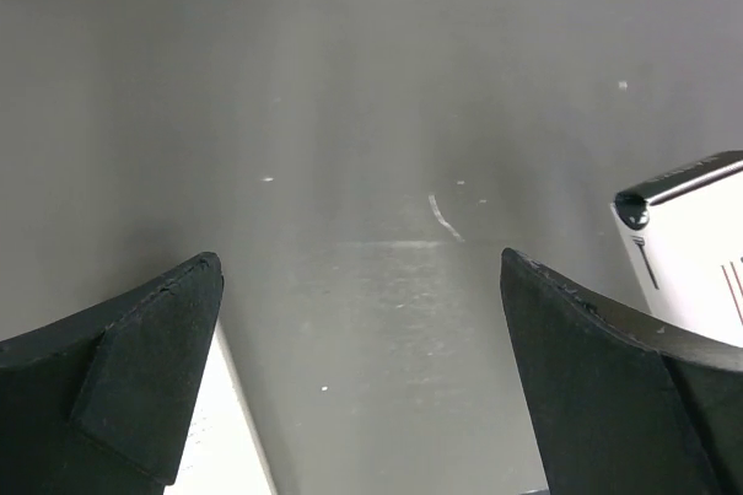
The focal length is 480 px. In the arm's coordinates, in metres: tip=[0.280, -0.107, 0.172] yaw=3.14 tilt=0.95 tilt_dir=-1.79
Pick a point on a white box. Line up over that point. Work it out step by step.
White box: pixel (678, 219)
Where the gripper would land: (292, 242)
Gap right in the image ≈ 0.153 m
Gap up in the image ≈ 0.013 m
Image right, in the arm's axes = (cos(yaw), sin(yaw)) = (cos(3.14), sin(3.14)) = (-1.000, 0.002)
Image up, in the arm's axes = (-sin(yaw), cos(yaw)) = (-0.002, -1.000)
Move = gap right × image right + gap up × image up = 0.153 × (-1.000, 0.002) + 0.013 × (-0.002, -1.000) = (-0.153, -0.013) m
New position = tip + move = (0.280, -0.107) + (-0.153, -0.013) = (0.127, -0.120) m
Length of the move = √((-0.153)² + (-0.013)²) = 0.154 m
Lined up to begin with (within 0.02 m)? 0.154 ≥ 0.02, so no
